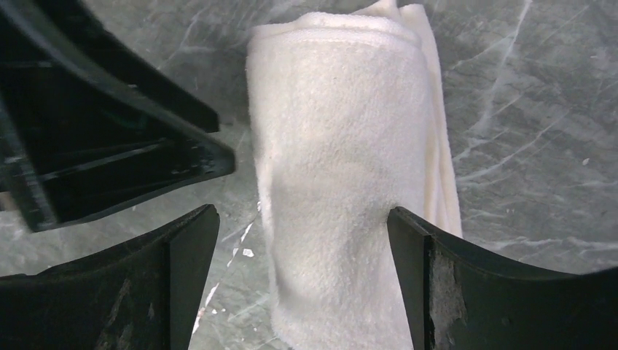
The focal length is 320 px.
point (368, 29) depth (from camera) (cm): 13.8
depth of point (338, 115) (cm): 14.0
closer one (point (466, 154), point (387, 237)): point (387, 237)
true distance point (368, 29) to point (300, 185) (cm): 7.5
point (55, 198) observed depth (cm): 12.0
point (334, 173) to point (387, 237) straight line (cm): 3.9
